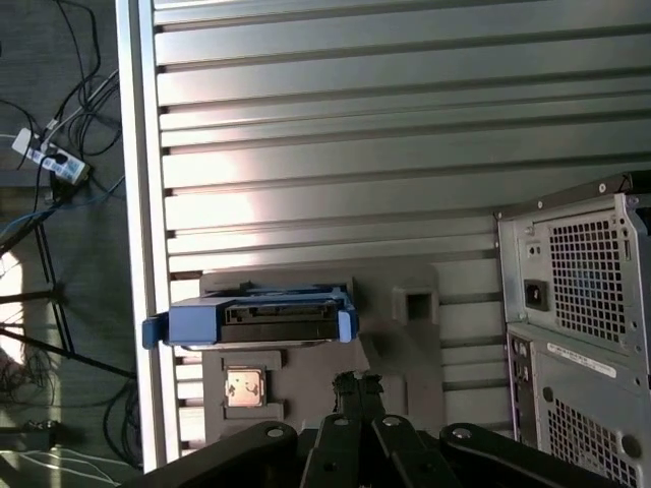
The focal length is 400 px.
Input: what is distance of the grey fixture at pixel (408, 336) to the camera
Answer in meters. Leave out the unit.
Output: 0.366
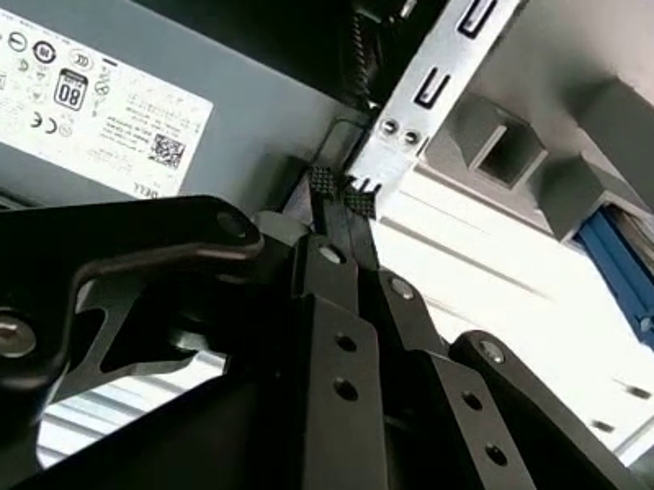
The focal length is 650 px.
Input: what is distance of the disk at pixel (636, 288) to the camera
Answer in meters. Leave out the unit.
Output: 0.300
